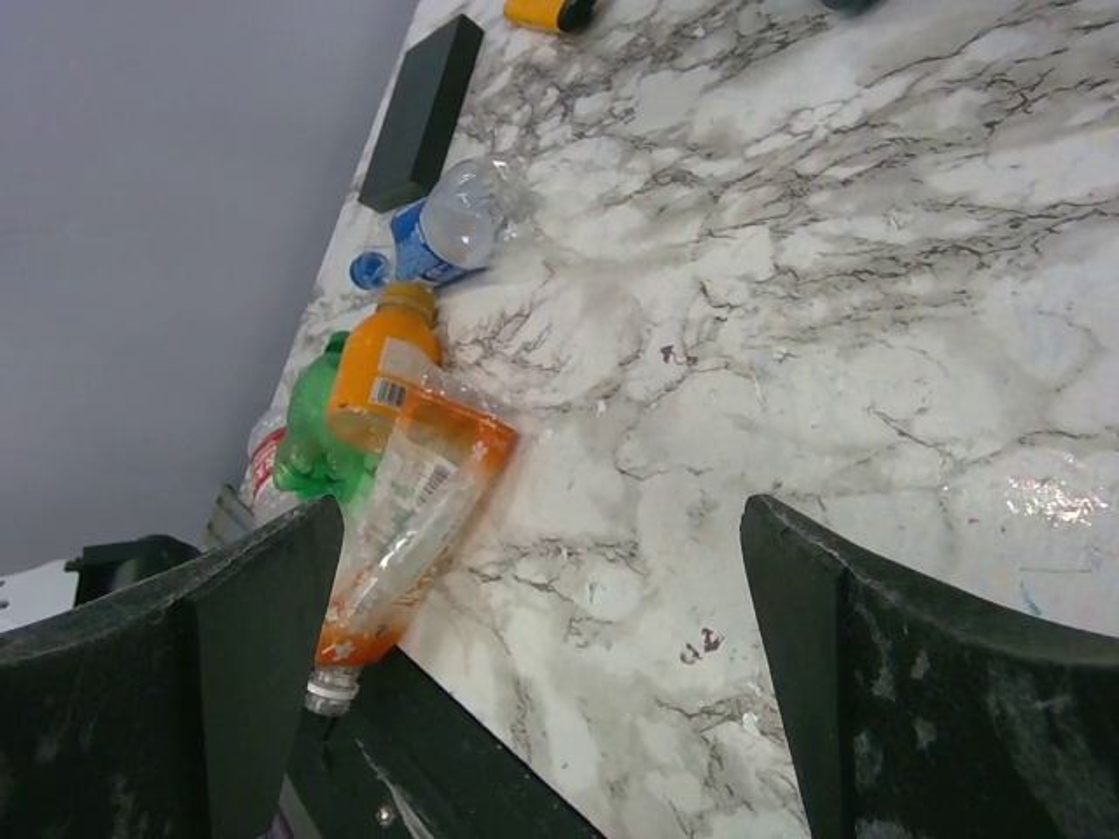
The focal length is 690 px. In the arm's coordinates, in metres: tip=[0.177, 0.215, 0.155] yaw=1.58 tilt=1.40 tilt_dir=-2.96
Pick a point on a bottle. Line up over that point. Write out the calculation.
Bottle: pixel (390, 350)
Where the gripper would land: (841, 605)
Offset right in the image ≈ -0.244 m
Offset up in the image ≈ 0.195 m
Image right, in the arm's axes = (cos(yaw), sin(yaw)) = (cos(1.58), sin(1.58)) = (-0.009, 1.000)
Image up, in the arm's axes = (-sin(yaw), cos(yaw)) = (-1.000, -0.009)
Move = offset right × image right + offset up × image up = -0.244 × (-0.009, 1.000) + 0.195 × (-1.000, -0.009) = (-0.193, -0.246) m
Goal = tip + move = (0.177, 0.215) + (-0.193, -0.246) = (-0.016, -0.031) m
Length of the move = √((-0.193)² + (-0.246)²) = 0.313 m
Already lined up (within 0.02 m)? 0.313 ≥ 0.02, so no
